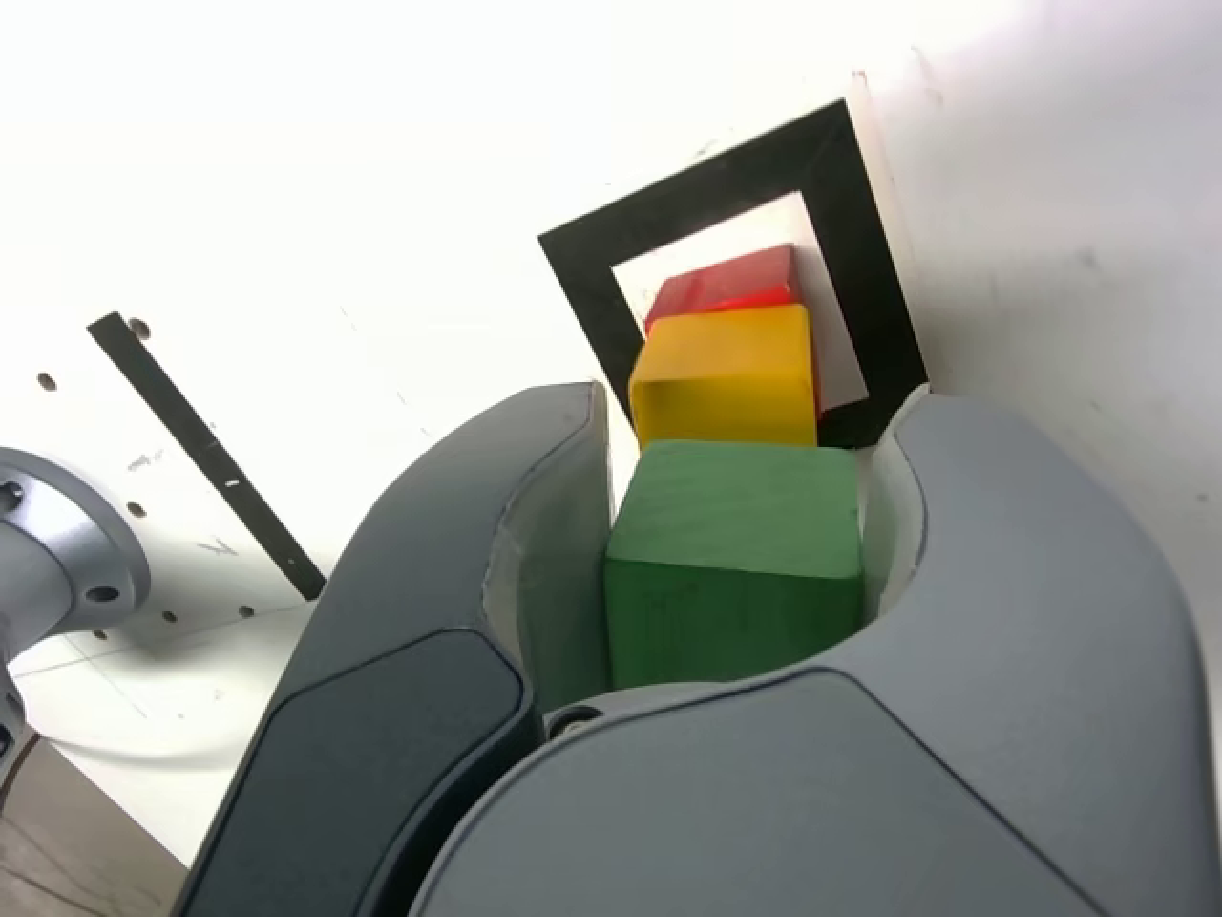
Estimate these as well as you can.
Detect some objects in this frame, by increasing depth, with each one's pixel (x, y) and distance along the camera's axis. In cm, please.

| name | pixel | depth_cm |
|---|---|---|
| yellow block | [736, 375] | 16.3 |
| red block | [764, 277] | 20.3 |

